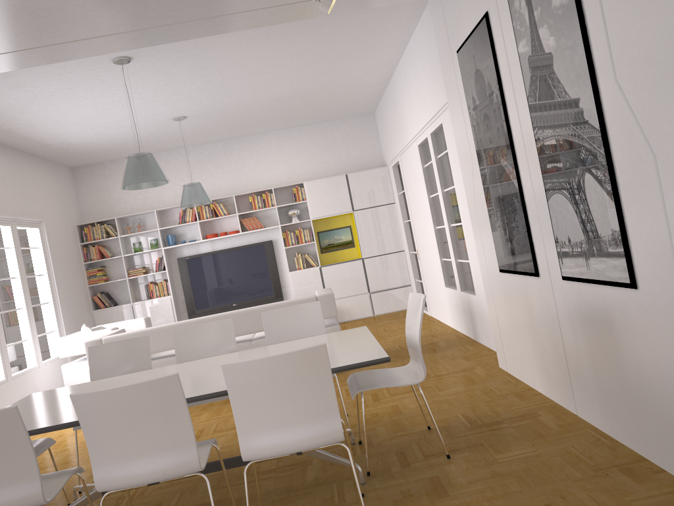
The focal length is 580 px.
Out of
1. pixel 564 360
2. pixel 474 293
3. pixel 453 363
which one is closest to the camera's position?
pixel 564 360

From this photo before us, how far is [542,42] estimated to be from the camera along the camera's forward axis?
10.2ft

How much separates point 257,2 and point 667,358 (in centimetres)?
376

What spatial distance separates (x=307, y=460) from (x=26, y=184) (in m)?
6.53

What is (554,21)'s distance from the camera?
295 centimetres

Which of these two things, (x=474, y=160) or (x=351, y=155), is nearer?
(x=474, y=160)

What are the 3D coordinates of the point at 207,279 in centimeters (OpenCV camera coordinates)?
(-223, 67, 1005)

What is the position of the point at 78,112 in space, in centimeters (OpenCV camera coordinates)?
(-313, -155, 707)

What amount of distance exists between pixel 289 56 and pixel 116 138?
3.49 meters

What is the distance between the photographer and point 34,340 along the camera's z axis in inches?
301

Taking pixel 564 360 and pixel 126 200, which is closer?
pixel 564 360

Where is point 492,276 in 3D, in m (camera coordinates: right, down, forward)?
(1.29, 0.30, 4.84)

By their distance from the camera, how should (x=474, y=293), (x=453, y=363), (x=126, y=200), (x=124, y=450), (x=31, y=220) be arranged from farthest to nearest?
(x=126, y=200)
(x=31, y=220)
(x=474, y=293)
(x=453, y=363)
(x=124, y=450)

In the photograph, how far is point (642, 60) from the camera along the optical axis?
234 cm

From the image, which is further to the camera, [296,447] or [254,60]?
[254,60]

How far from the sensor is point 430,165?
7191 mm

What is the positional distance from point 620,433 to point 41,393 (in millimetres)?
3656

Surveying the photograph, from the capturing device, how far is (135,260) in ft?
33.0

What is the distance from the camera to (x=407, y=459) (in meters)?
3.49

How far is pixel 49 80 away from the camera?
5863mm

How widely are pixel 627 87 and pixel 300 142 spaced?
815cm

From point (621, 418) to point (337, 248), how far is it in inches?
289

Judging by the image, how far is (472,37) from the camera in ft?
13.7
